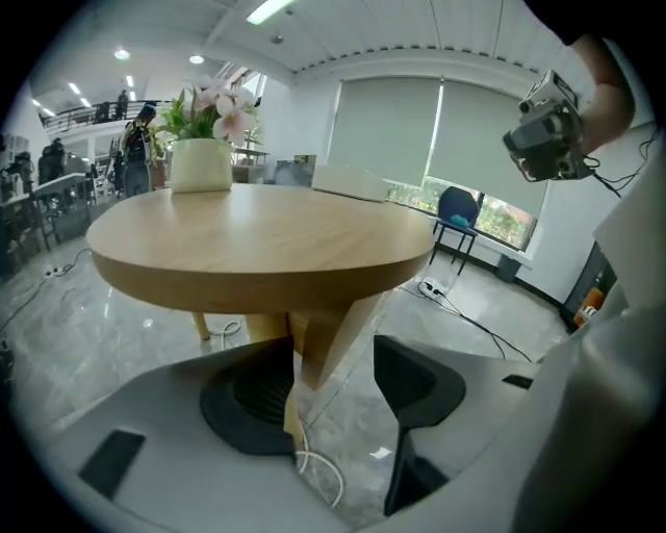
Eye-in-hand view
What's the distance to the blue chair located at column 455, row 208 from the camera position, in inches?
Roughly 55.0 inches

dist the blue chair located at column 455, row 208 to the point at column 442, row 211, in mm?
Roughly 145 millimetres

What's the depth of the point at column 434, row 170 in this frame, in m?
Roughly 1.858 metres

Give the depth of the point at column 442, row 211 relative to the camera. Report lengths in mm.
Roughly 1458 millimetres

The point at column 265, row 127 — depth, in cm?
Roughly 303.8 centimetres

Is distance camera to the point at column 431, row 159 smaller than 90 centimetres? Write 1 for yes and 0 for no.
0

